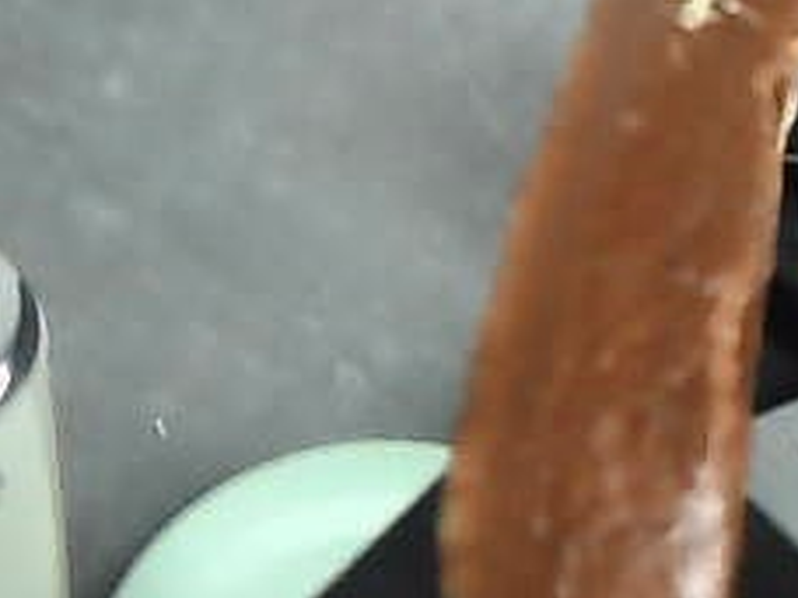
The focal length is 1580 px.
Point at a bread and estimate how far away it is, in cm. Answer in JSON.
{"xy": [621, 431], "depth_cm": 8.4}
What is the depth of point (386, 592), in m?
0.099
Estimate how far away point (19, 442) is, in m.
0.446
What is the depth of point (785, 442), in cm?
68.5
